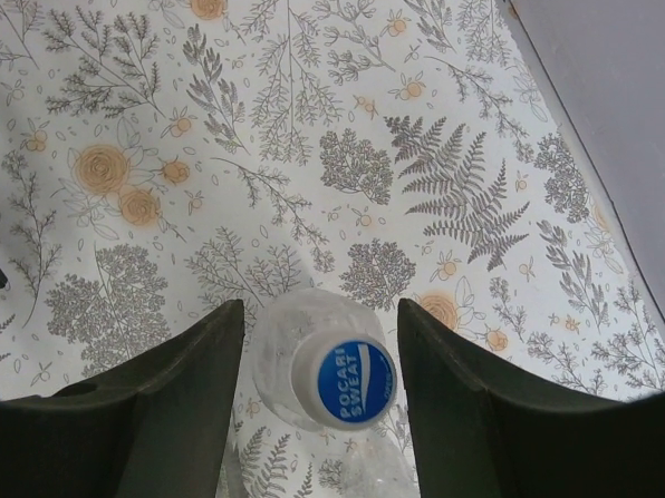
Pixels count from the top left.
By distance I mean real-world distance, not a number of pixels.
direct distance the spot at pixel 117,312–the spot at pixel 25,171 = 12.9 cm
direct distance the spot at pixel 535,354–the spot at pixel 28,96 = 45.9 cm
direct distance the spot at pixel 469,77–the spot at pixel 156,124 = 26.7 cm
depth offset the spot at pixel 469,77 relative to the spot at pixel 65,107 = 5.2 cm
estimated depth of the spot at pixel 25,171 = 32.6 cm
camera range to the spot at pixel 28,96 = 33.0 cm
